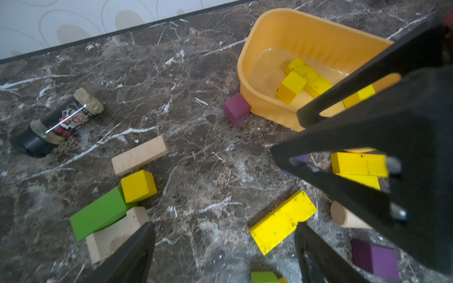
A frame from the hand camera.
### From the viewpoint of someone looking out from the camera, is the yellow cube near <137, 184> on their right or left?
Left.

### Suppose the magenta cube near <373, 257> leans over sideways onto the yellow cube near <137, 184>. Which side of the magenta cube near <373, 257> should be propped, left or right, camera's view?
Left.

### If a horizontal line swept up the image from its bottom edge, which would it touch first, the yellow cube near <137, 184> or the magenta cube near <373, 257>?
The magenta cube.

